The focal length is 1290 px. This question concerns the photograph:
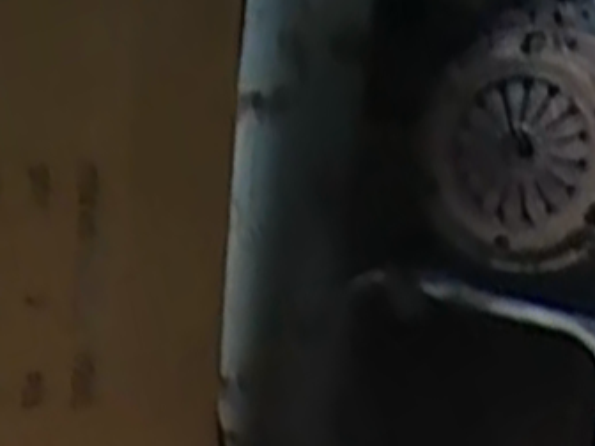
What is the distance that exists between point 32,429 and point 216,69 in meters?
0.410

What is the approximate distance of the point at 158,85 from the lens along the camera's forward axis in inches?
44.84

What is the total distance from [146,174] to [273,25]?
41.7 centimetres

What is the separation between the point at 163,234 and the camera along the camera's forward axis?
129.1cm

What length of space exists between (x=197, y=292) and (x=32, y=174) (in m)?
0.334

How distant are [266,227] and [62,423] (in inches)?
17.66

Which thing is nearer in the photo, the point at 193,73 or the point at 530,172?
the point at 193,73

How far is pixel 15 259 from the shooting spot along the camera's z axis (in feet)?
3.824

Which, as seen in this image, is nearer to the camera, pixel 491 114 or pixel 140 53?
pixel 140 53

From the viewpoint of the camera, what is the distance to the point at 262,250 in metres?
1.680

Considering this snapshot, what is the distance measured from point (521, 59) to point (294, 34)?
11.31 inches

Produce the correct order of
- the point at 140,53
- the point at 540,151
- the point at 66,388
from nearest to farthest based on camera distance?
the point at 140,53, the point at 66,388, the point at 540,151

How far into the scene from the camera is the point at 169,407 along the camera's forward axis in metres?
1.431

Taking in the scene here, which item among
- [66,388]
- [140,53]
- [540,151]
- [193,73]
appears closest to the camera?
[140,53]

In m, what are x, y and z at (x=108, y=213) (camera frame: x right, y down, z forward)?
(-0.177, -0.009, 1.209)

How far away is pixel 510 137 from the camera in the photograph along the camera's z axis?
1437 mm

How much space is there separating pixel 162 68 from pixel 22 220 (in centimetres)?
18.5

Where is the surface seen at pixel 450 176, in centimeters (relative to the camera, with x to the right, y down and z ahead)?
(17.2, -5.3, 148.3)

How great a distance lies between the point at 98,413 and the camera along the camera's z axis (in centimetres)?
135.9

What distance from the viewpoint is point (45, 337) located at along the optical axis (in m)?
1.252

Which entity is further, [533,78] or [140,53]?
[533,78]

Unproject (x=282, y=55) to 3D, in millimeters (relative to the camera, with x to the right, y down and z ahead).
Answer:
(-19, -203, 1577)

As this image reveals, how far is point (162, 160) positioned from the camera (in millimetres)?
1206
